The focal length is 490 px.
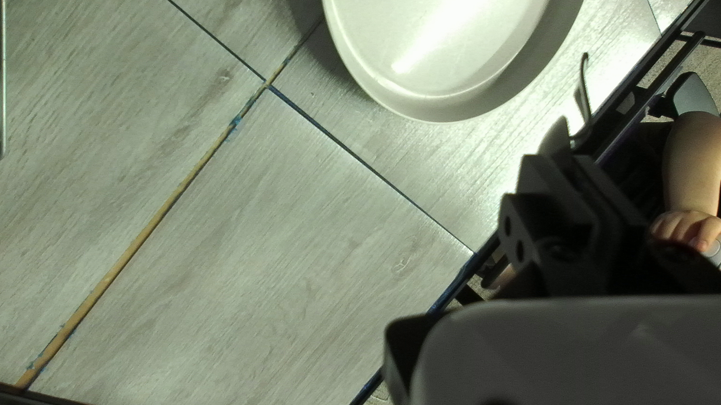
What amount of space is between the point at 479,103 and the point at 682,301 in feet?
1.224

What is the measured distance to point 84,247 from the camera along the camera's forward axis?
349 mm

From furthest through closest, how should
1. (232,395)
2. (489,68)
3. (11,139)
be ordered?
(232,395), (489,68), (11,139)

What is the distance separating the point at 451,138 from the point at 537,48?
11.0 centimetres

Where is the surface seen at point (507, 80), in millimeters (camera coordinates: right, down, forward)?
(132, -110, 439)

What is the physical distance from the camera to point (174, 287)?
39.5 cm

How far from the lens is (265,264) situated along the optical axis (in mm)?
426

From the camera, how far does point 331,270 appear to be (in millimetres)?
463

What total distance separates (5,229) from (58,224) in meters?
0.030

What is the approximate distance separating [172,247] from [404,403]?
1.063 ft

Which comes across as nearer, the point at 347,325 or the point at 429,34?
the point at 429,34

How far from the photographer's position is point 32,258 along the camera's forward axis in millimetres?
336

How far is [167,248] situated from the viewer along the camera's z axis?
1.239 feet

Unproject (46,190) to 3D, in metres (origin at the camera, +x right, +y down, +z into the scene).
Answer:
(-0.206, -0.008, 0.321)

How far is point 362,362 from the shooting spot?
54.1cm

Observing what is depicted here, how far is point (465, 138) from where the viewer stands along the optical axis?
1.524ft

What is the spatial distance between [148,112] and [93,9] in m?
0.069

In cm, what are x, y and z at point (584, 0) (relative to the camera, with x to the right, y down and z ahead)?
(19.4, -17.5, 42.2)

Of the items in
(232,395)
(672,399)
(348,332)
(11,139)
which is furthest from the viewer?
(348,332)

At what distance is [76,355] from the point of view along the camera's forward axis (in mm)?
383

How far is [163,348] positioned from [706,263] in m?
0.405

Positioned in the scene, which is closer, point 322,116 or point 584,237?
point 584,237

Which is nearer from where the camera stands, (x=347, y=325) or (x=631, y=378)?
(x=631, y=378)
